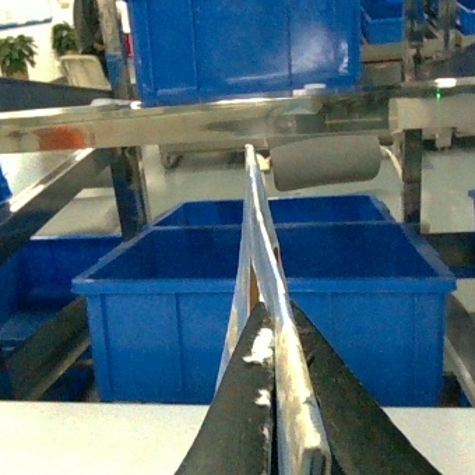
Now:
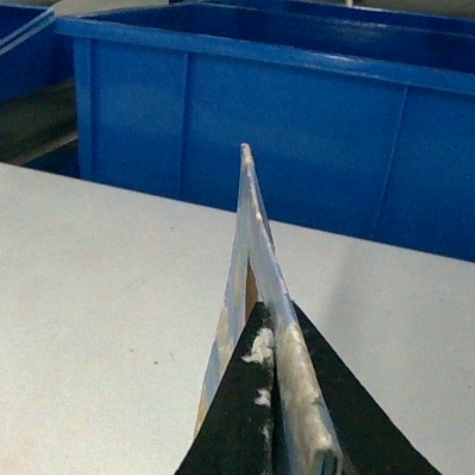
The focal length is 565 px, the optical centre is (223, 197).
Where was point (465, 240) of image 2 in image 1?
[396, 387]
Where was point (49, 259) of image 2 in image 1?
[109, 472]
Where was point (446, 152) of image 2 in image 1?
[366, 330]
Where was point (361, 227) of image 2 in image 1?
hidden
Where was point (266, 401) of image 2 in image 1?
on the gripper
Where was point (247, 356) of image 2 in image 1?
on the gripper
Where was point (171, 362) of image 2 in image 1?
out of view
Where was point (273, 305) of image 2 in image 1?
on the gripper
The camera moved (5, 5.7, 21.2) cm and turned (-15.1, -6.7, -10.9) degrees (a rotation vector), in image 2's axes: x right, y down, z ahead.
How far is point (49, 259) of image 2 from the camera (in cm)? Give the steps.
Same point in image 1: (109, 472)
Lens distortion: small
Corrected for the turn = (109, 472) rotated by (15.1, 6.7, 10.9) degrees = (151, 285)
Disparity in x = 151 − 49 = 102 px
Pixels from centre = 151 − 223 = -72 px
Depth = (focal length × move right − pixels from centre × move ahead) / disparity = (565 × 5 − (-72) × 21.2) / 102 = (2825 − (-1526.4)) / 102 = 4351.4 / 102 = 42.7 cm
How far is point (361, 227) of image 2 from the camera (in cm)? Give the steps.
Same point in image 1: hidden, so can't triangulate
Depth ≈ 50.8 cm
